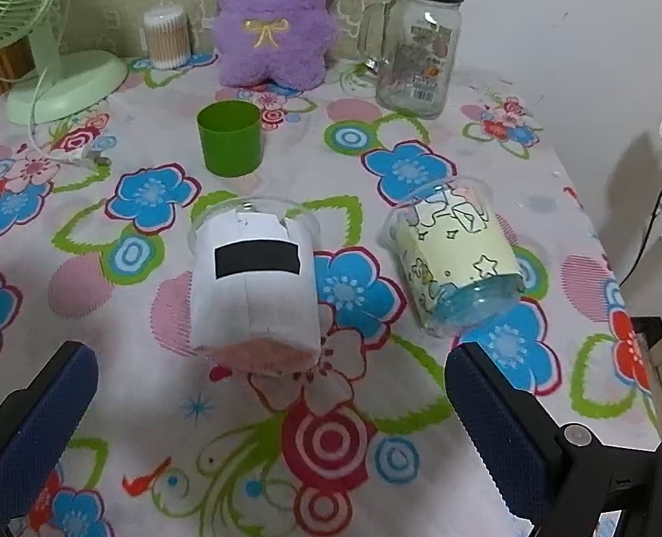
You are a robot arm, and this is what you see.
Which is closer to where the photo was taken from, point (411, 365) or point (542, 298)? Point (411, 365)
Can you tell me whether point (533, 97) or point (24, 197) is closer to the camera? Point (24, 197)
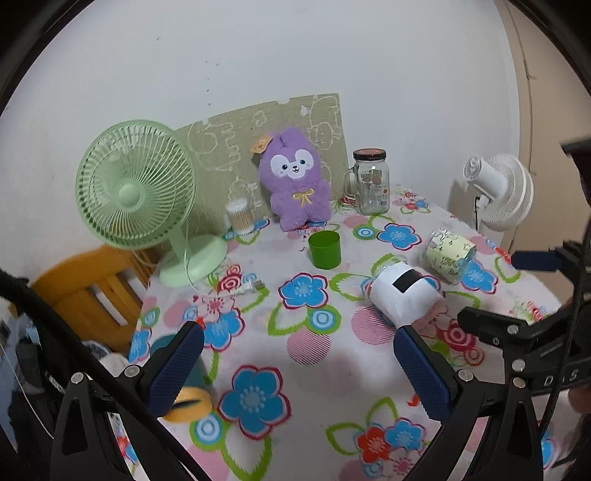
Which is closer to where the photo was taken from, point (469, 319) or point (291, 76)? Point (469, 319)
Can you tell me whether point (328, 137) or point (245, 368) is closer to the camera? Point (245, 368)
